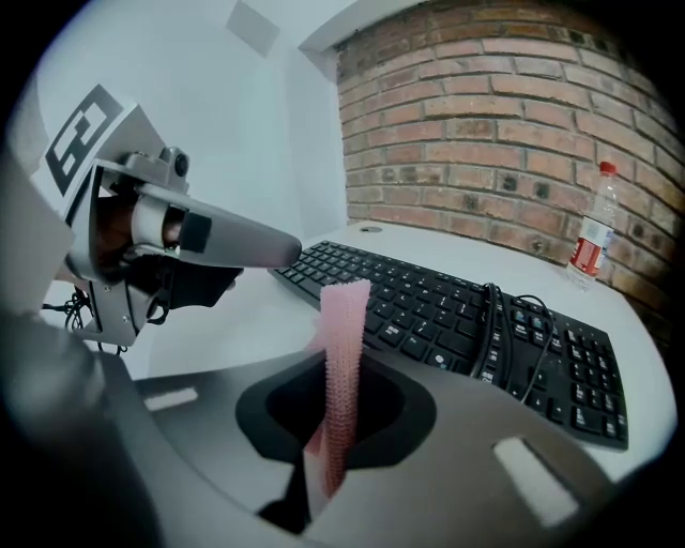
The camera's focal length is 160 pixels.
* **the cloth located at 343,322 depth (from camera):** 85 millimetres.
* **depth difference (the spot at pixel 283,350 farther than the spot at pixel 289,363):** 63 millimetres.
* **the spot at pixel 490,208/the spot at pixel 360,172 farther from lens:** The spot at pixel 360,172.
